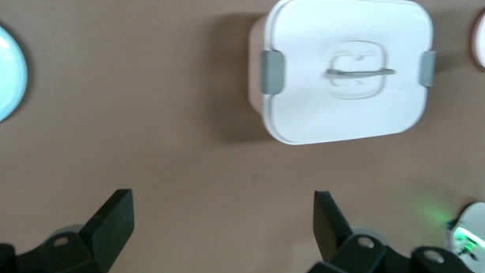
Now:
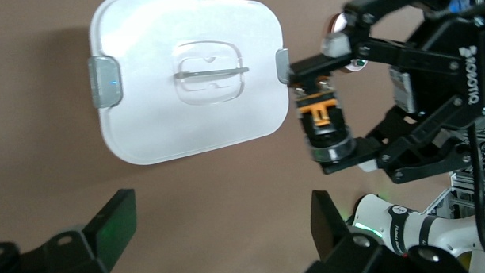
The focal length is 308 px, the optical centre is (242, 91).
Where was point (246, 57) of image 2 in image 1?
[391, 58]
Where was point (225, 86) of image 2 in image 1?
[367, 83]
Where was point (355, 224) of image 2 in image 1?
[458, 228]
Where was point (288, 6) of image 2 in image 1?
out of view
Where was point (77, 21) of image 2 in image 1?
[242, 7]
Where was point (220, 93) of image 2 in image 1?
[362, 90]
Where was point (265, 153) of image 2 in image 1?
[380, 143]
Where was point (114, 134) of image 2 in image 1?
[273, 116]
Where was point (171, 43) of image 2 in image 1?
[329, 41]
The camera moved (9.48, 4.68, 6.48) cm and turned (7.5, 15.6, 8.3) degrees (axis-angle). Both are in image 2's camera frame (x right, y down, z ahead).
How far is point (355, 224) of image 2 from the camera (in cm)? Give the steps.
In image 1: (458, 228)
Lens distortion: small
Without the rotation = (458, 228) rotated by (-7.5, -15.6, -8.3) degrees = (377, 230)
Parallax in x = 377 - 355 = 22 px
Pixels from centre = 377 - 242 = 135 px
Depth = (focal length * move right - pixels from centre * move ahead) / parallax = (308 * 9.48 - 135 * 6.48) / 22 = (2919.84 - 874.8) / 22 = 2045.04 / 22 = 93.0 cm
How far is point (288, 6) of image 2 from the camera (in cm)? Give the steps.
In image 1: out of view, so can't triangulate
Estimated depth: about 79.0 cm
